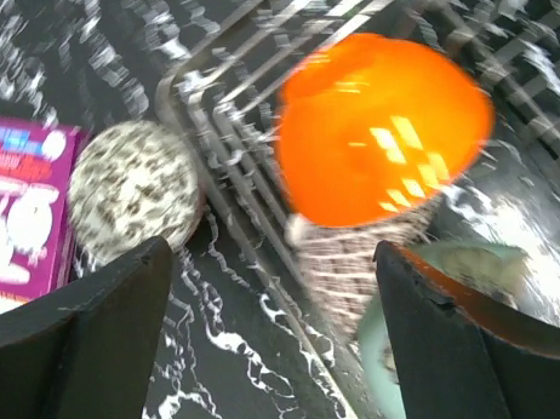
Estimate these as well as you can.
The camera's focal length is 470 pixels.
To grasp the orange bowl, what opening width is needed? [m] Reply in plain English.
=> Approximately 0.105 m.
